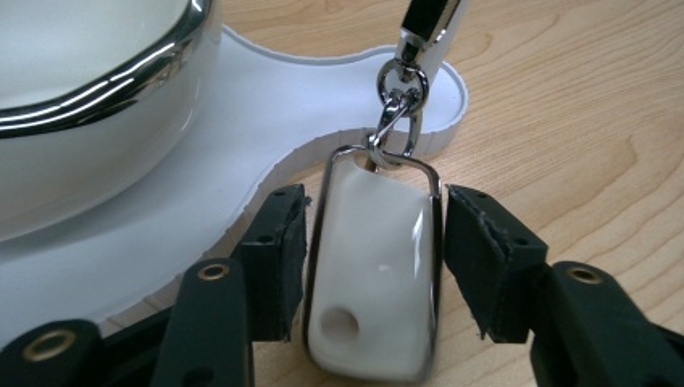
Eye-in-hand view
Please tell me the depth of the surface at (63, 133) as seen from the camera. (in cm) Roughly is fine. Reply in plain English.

From the viewpoint of this photo, the surface at (63, 133) is 7 centimeters away.

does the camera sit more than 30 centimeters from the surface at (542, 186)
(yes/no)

no

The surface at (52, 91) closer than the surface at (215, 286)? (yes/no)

no

